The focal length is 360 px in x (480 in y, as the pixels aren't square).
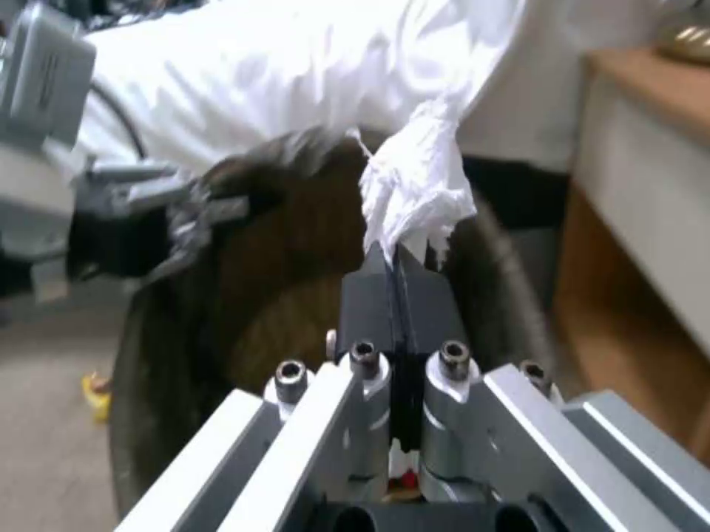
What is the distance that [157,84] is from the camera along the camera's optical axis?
0.639 meters

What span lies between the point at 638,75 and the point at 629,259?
338mm

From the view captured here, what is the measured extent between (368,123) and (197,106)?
306 millimetres

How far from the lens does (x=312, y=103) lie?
22.92 inches

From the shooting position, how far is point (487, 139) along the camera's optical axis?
1.984 feet

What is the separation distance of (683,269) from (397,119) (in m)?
0.377

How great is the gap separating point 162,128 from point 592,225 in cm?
78.7

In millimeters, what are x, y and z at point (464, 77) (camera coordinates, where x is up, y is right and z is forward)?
(209, 159, 531)

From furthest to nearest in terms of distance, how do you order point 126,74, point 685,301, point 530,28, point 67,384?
1. point 67,384
2. point 126,74
3. point 530,28
4. point 685,301

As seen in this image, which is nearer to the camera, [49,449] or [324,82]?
[324,82]

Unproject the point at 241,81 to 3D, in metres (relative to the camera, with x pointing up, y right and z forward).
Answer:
(0.235, -0.196, 0.610)

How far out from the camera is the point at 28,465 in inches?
26.97

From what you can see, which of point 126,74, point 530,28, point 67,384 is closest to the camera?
point 530,28

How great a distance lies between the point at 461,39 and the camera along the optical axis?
54.1 centimetres

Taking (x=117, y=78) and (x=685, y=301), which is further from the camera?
(x=117, y=78)

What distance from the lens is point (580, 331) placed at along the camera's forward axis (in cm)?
69.4

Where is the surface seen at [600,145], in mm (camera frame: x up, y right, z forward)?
(133, 357, 526)

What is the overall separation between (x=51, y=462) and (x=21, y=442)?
0.303ft

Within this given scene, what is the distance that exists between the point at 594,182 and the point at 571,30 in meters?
0.181

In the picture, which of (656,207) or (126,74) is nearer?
(656,207)

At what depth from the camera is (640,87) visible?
402 millimetres

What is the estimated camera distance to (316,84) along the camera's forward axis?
1.894ft

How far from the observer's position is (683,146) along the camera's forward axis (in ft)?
1.173
